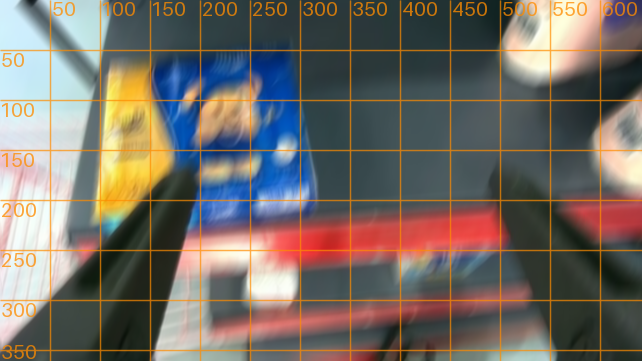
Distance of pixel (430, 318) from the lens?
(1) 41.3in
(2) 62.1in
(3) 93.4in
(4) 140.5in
1
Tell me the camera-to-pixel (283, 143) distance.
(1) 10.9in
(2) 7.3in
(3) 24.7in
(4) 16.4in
1
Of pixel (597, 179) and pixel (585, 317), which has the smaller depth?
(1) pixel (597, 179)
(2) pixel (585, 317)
2
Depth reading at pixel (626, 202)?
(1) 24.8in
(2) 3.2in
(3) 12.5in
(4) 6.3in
3
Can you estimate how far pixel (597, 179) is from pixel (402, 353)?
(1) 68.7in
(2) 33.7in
2
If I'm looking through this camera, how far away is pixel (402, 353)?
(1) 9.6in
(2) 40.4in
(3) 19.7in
2
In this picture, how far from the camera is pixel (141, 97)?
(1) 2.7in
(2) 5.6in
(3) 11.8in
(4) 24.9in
3
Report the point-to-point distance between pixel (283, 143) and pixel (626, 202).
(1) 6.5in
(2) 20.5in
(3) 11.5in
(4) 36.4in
3
